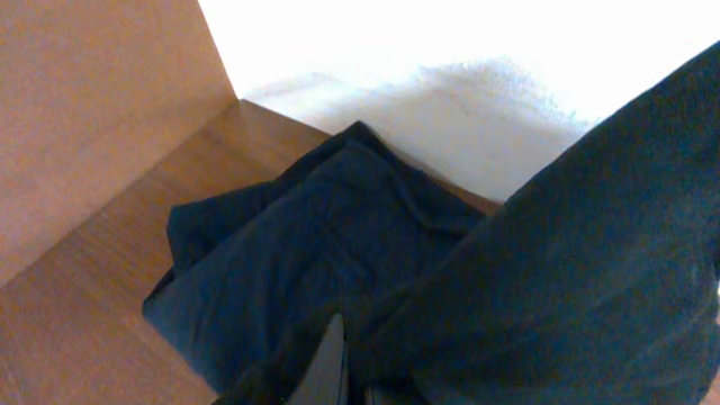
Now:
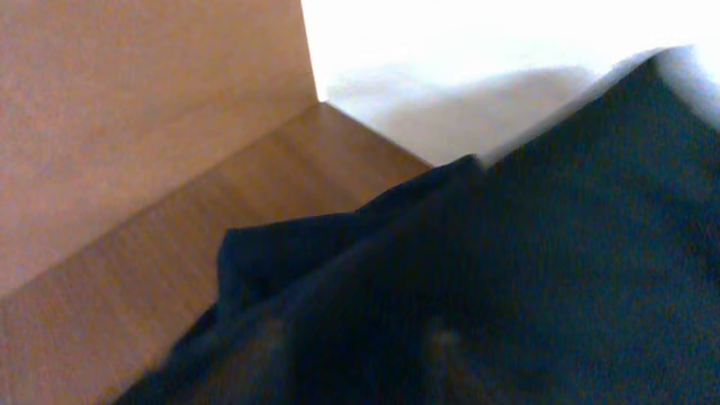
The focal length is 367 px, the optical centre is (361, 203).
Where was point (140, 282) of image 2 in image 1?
[105, 267]
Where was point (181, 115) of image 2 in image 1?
[114, 125]
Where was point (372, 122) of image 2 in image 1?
[283, 108]
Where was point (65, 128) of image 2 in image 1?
[13, 149]
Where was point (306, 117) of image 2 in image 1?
[228, 114]
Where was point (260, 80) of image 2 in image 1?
[179, 86]
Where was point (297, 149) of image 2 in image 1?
[223, 140]
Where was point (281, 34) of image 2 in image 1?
[190, 45]
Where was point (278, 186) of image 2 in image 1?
[211, 173]
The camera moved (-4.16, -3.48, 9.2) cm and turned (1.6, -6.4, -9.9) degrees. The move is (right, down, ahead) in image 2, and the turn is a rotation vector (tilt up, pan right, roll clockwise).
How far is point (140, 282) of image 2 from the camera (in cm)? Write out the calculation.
In image 1: (105, 267)
Lens distortion: small
Corrected for the turn = (105, 267) rotated by (-1.6, 6.4, 9.9) degrees = (154, 234)
Shift in y = 234 - 282 = -48 px
Pixels from centre = 234 - 203 = 31 px
Depth = (focal length * move down - pixels from centre * move ahead) / shift = (367 * (-3.48) - 31 * 9.2) / (-48) = (-1277.16 - 285.2) / (-48) = -1562.36 / (-48) = 32.5 cm
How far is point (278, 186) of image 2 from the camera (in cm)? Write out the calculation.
In image 1: (211, 173)
Lens distortion: small
Corrected for the turn = (211, 173) rotated by (-1.6, 6.4, 9.9) degrees = (263, 163)
Shift in y = 163 - 186 = -23 px
Pixels from centre = 163 - 203 = -40 px
Depth = (focal length * move down - pixels from centre * move ahead) / shift = (367 * (-3.48) - (-40) * 9.2) / (-23) = (-1277.16 - (-368)) / (-23) = -909.16 / (-23) = 39.5 cm
